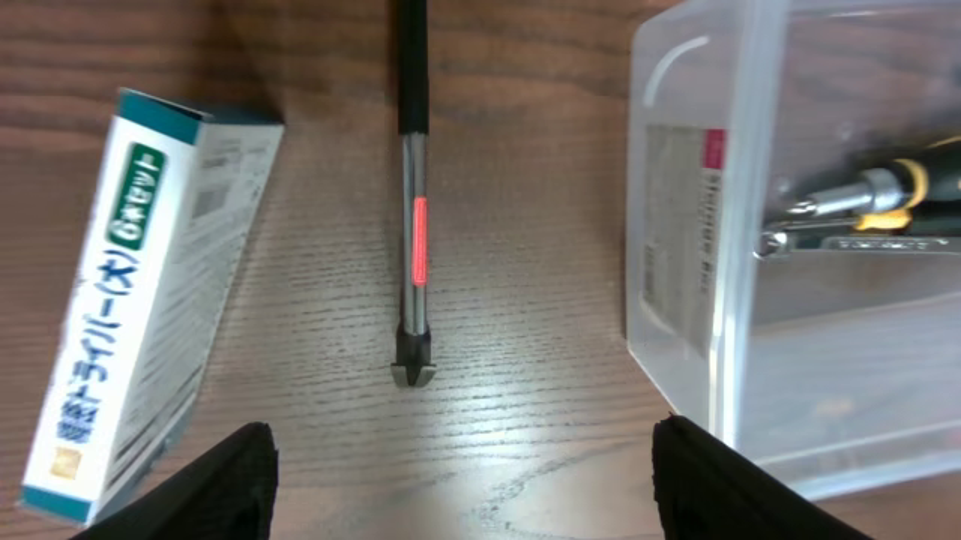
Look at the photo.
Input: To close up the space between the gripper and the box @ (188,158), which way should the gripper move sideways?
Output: left
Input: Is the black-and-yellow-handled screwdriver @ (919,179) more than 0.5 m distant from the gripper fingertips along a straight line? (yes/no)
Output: no
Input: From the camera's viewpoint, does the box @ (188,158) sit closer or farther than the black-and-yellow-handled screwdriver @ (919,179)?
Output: closer
